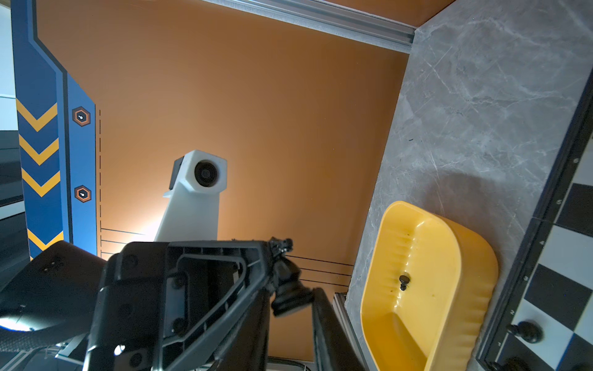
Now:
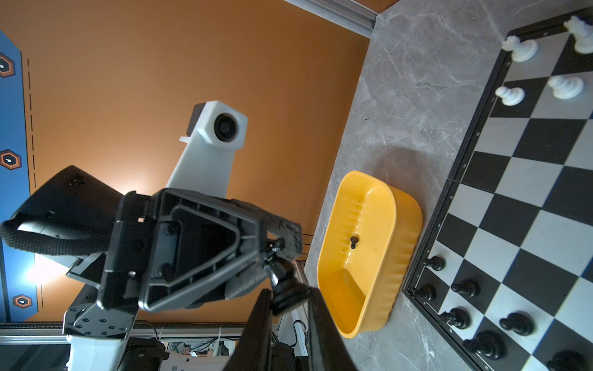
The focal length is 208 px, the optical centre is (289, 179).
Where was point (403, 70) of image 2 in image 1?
[453, 84]
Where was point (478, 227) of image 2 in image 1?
[592, 291]
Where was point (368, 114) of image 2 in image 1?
[413, 135]
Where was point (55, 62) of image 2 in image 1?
[120, 110]
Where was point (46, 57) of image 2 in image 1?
[114, 107]
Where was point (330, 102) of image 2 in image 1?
[366, 123]
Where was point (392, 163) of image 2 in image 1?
[447, 191]
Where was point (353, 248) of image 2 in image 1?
[403, 289]
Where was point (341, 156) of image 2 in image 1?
[382, 180]
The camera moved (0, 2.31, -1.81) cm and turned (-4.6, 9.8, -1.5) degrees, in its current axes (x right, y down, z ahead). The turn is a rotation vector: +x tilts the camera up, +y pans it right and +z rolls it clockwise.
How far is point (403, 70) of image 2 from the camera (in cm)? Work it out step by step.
Match in image 1: (453, 84)
Lens distortion: small, but non-square pixels can throw off triangulation
Depth: about 40.0 cm
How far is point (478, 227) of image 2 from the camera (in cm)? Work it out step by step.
Match in image 1: (592, 291)
Lens distortion: small, but non-square pixels can throw off triangulation
Depth: about 22.2 cm
